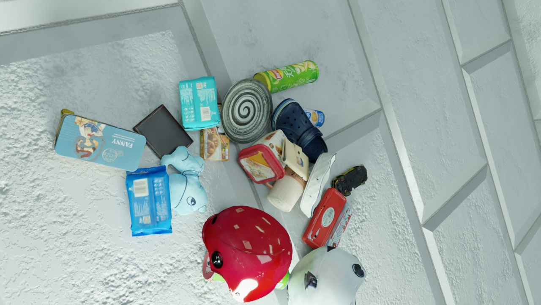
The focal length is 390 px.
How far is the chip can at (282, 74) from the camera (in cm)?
115.7
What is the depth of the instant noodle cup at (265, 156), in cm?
107.2
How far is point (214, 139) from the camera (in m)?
1.01
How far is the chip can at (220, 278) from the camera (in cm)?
101.3
